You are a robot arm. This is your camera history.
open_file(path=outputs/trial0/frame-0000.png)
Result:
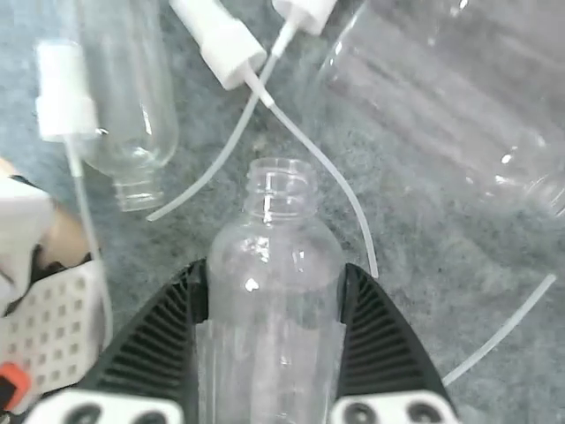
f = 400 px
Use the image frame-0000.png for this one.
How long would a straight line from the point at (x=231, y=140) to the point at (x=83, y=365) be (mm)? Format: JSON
{"value_mm": 120}
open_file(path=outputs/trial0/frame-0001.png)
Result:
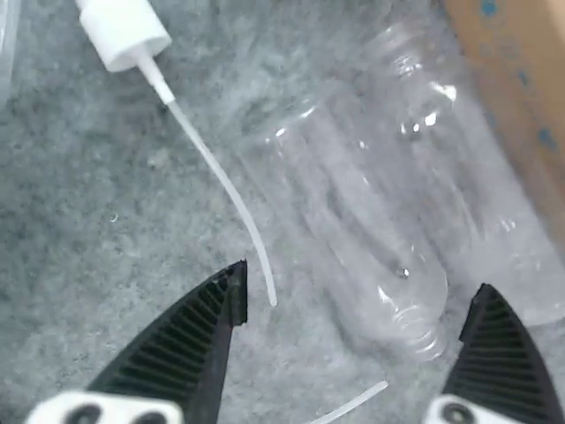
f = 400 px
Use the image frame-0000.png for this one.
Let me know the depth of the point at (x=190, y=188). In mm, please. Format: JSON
{"value_mm": 187}
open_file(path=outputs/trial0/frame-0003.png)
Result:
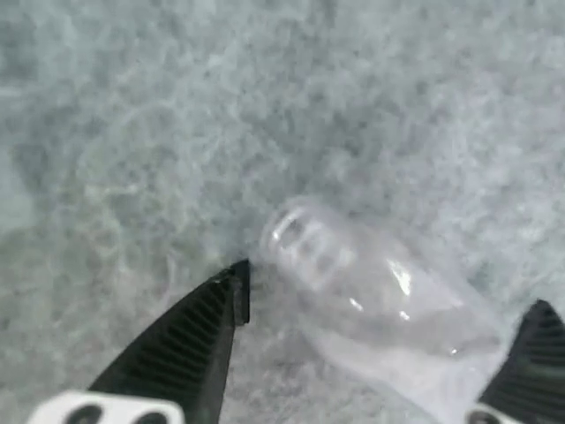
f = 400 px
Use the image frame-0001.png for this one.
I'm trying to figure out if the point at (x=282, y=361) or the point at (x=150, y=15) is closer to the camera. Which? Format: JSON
{"value": "point at (x=150, y=15)"}
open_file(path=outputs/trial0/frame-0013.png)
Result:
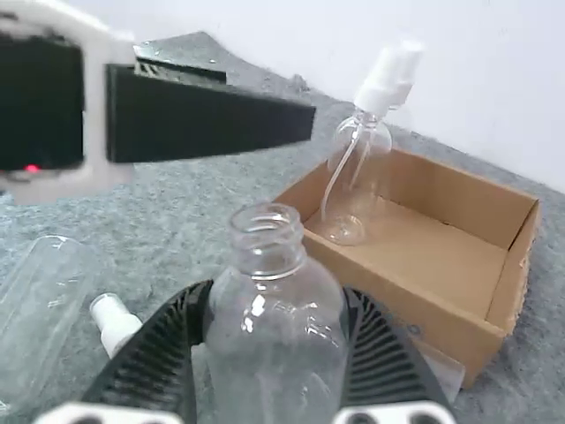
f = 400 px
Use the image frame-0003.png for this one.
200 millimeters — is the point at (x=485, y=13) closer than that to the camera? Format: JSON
{"value": true}
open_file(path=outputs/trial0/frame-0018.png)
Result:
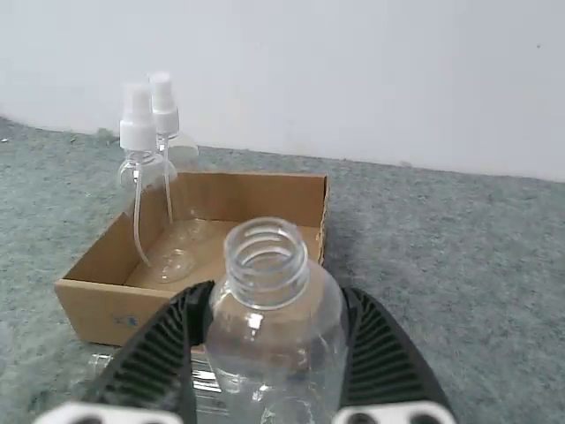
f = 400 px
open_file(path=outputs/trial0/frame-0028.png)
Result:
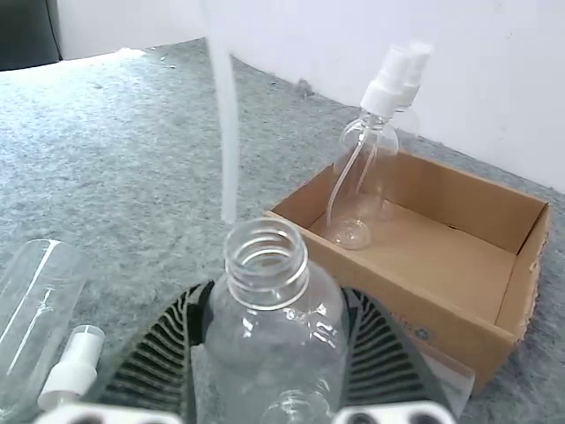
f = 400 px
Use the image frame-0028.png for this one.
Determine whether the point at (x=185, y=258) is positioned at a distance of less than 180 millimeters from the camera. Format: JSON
{"value": false}
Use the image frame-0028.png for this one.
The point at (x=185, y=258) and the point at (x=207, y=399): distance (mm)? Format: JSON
{"value_mm": 108}
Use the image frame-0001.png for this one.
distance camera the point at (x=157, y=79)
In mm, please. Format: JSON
{"value_mm": 133}
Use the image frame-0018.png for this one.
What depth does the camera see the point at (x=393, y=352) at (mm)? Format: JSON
{"value_mm": 92}
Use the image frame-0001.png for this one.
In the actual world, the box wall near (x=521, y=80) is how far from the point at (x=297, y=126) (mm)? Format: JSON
{"value_mm": 76}
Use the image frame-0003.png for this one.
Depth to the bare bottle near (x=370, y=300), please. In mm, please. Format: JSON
{"value_mm": 131}
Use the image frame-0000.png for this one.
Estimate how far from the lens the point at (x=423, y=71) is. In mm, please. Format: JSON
{"value_mm": 172}
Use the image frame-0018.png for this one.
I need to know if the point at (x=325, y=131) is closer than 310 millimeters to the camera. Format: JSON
{"value": false}
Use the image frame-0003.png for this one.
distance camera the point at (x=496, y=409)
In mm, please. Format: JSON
{"value_mm": 76}
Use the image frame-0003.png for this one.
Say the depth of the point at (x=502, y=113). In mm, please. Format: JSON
{"value_mm": 120}
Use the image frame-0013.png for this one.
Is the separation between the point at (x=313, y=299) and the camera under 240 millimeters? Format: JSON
{"value": true}
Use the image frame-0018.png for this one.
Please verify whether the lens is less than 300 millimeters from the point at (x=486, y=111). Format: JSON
{"value": false}
